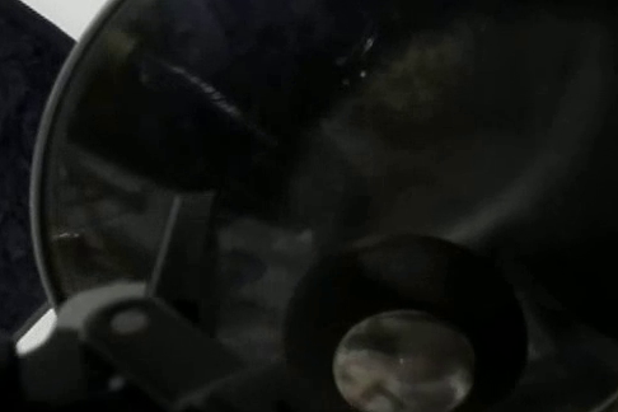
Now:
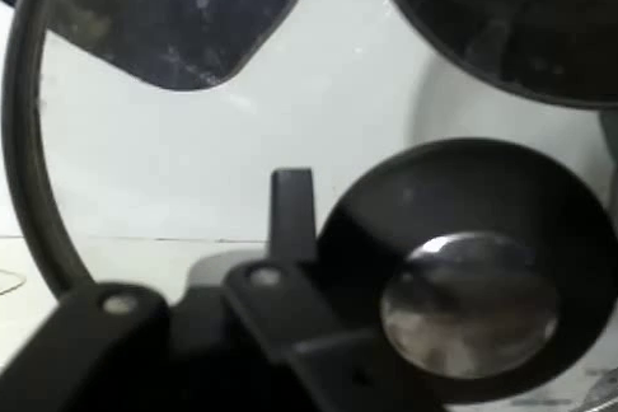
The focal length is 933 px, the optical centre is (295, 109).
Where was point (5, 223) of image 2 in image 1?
out of view
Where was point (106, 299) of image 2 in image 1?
on the gripper
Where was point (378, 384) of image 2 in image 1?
on the gripper
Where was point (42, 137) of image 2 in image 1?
out of view
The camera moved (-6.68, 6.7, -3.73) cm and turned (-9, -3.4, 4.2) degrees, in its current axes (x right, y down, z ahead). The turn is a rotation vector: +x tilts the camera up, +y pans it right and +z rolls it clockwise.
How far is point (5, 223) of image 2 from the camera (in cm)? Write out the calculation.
Match in image 1: out of view, so can't triangulate
Depth: about 52.3 cm
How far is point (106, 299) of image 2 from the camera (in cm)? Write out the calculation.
Match in image 1: it moves with the camera, so can't triangulate
Depth: about 11.6 cm
